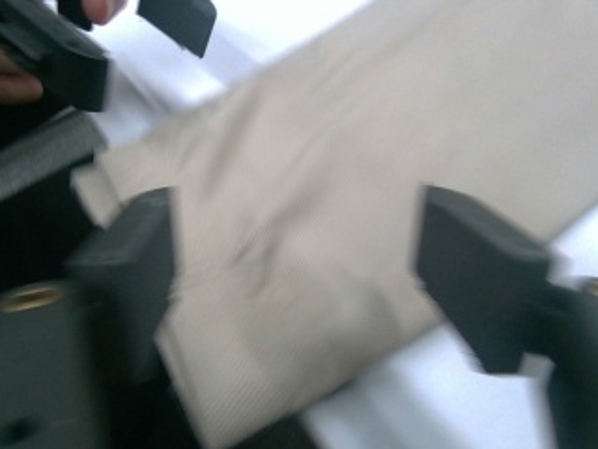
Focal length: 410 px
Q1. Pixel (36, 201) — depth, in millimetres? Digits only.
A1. 208

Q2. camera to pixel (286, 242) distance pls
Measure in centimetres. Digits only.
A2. 16.5

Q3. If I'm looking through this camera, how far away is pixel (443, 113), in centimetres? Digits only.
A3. 19.9

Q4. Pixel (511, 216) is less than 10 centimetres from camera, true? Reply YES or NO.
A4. NO

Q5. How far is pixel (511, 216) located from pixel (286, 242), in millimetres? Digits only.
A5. 87

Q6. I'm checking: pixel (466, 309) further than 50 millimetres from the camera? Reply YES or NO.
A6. YES

